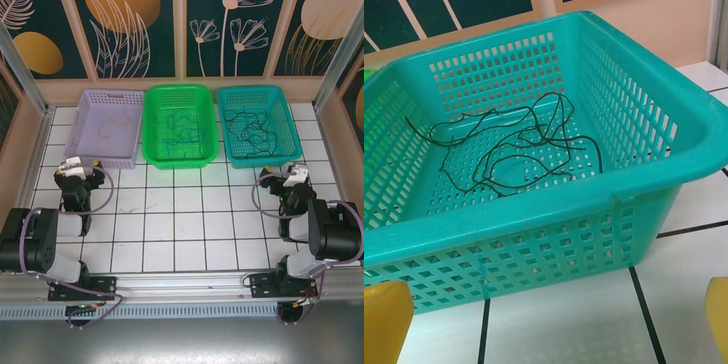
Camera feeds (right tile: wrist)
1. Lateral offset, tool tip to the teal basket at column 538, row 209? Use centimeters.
left by 0.7
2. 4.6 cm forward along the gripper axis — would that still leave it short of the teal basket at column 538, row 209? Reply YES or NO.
NO
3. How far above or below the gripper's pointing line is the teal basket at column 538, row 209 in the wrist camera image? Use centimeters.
up by 1.7
